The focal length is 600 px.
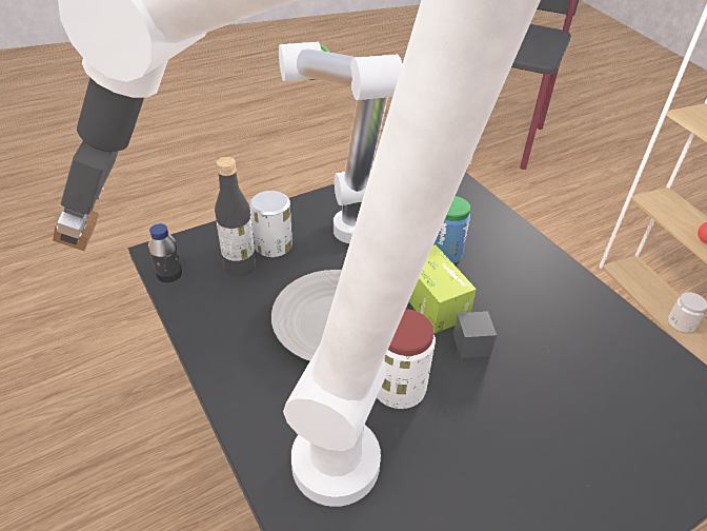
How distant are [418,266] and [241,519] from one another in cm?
113.9

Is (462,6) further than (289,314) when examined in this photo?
No

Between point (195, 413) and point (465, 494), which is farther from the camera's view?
point (195, 413)

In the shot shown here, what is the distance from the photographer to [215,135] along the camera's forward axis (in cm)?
271.5

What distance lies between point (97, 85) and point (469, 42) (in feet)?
1.25

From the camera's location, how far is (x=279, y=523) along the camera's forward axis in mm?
785

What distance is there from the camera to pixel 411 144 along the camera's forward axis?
1.412 feet

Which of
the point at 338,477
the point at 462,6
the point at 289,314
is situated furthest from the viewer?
the point at 289,314

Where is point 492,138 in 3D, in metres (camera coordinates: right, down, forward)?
(0.645, -0.586, 2.766)

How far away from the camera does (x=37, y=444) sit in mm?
1570

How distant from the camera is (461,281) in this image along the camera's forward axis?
101.7 cm

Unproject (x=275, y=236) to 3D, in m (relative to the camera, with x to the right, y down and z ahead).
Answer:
(-0.146, -0.054, 1.125)

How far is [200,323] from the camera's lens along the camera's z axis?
3.395 feet

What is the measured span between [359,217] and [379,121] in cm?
48.2

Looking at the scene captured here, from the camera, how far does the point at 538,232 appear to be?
124.4cm

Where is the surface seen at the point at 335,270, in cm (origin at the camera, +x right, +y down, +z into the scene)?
(-3.3, 0.9, 110.6)

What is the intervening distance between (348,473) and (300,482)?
6.5 cm

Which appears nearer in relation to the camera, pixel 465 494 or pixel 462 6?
pixel 462 6

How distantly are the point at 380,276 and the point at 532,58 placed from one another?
2.09 meters

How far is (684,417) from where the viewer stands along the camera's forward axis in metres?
0.92

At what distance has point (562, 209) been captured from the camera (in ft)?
7.81

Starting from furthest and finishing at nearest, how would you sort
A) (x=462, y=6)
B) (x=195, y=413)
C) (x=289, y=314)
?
(x=195, y=413) → (x=289, y=314) → (x=462, y=6)
